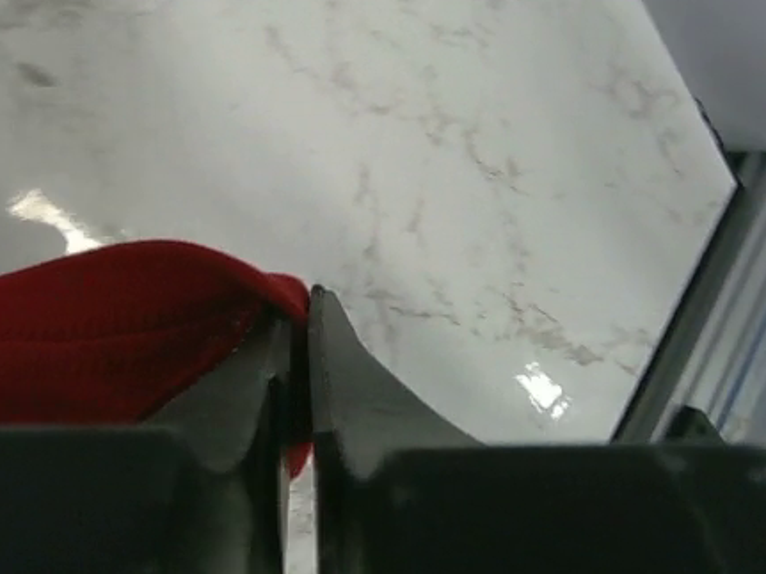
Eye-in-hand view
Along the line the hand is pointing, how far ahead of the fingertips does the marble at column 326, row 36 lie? 158 mm
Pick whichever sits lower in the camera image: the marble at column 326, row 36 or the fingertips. the fingertips
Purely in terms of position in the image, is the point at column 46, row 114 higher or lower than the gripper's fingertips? higher
